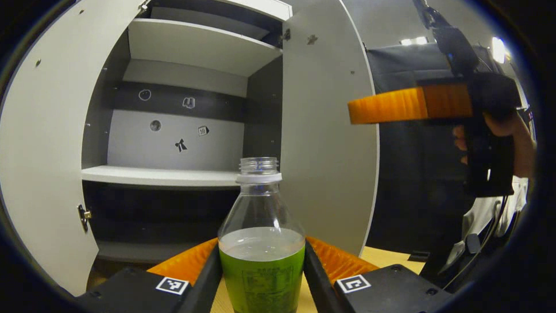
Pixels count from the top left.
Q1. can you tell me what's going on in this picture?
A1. a gripper with orange fingers is at an uncapped bottle in front of an open white cabinet, with another orange-tipped gripper off to the right.

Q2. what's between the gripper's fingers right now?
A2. a clear plastic bottle with green on its lower part and no cap on it.

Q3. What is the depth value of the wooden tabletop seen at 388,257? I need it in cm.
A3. about 48.5 cm

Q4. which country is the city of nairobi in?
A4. nairobi is in kenya.

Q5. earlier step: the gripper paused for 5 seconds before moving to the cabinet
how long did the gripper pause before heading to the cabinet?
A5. 5 seconds

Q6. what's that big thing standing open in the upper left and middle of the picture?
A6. it's a white cabinet with its doors open and shelves inside.

